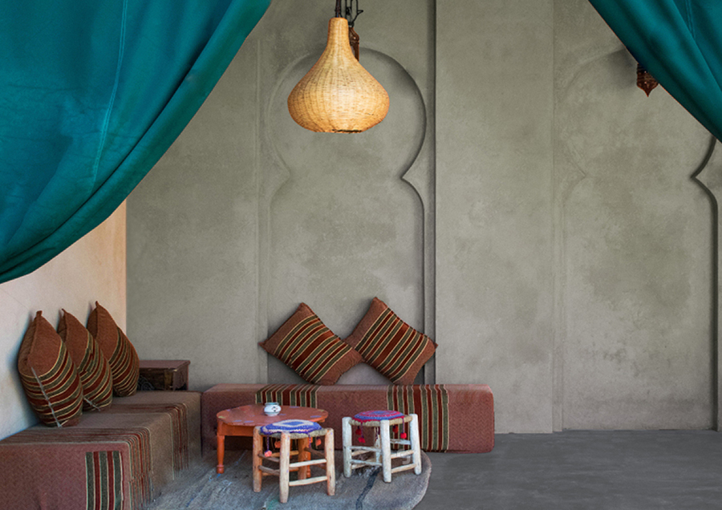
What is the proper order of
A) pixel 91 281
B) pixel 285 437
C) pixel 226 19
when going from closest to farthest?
pixel 226 19, pixel 285 437, pixel 91 281

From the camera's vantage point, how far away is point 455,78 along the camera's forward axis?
19.4 ft

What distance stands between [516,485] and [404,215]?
2589mm

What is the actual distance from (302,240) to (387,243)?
789 millimetres

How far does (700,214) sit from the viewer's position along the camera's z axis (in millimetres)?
6055

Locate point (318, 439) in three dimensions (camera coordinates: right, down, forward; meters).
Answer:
(-0.28, 1.21, 4.37)

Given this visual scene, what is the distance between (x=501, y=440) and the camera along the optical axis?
18.5 feet

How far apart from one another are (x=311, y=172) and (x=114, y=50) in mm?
4216

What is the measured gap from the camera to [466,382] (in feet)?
19.3

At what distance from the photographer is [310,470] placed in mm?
4645

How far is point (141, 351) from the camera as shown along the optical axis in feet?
19.8

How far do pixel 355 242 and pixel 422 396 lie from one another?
1.55 meters

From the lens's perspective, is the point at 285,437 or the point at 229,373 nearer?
the point at 285,437

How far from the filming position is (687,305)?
605 cm

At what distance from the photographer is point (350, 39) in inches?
223

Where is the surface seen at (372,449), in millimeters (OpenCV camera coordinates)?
(80, 1332, 4559)

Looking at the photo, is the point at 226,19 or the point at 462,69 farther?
the point at 462,69

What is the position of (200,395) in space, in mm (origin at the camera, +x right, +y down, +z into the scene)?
(-1303, 1141, 5395)

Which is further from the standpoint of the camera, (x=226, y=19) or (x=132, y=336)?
(x=132, y=336)

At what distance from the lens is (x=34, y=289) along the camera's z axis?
4.48 meters

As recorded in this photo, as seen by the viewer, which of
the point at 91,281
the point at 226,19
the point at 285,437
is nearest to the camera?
the point at 226,19

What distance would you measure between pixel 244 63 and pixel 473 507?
4197 millimetres

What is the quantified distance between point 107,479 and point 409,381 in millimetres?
2857
